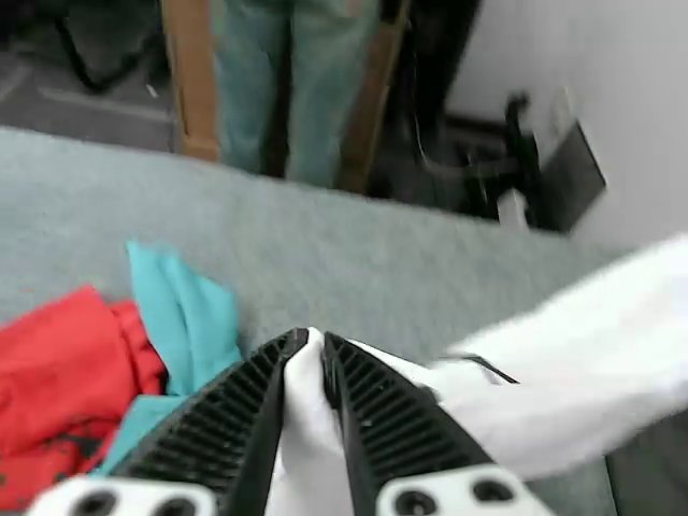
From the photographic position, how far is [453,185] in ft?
5.45

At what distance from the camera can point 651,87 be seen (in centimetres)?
105.4

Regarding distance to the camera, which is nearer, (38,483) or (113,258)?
(38,483)

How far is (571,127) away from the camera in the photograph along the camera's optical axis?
133.7 cm

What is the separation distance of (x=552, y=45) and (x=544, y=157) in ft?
1.15

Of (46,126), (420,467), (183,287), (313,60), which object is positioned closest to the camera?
(420,467)

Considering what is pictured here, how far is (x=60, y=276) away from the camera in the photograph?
0.46m

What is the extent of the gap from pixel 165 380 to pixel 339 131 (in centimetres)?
73.6

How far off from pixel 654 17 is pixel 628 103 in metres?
0.18

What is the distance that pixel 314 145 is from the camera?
1.02 meters

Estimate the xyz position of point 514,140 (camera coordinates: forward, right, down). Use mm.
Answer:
(1600, 591, -368)

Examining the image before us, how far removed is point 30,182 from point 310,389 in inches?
20.76

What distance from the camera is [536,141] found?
151.4cm

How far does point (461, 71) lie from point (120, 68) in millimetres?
1206

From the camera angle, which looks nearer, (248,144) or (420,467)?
(420,467)

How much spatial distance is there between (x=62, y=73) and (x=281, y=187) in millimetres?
1542

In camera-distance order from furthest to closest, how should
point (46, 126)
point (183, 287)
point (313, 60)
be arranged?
point (46, 126)
point (313, 60)
point (183, 287)

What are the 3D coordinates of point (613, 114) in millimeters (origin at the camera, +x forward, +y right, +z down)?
(1171, 668, -331)

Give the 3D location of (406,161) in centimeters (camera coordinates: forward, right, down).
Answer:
(169.9, 25.7, -31.8)

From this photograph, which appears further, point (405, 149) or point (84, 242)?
point (405, 149)

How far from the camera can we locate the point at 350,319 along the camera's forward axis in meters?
0.49

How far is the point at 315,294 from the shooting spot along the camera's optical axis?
1.633ft

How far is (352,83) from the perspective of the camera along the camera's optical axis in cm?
94.0
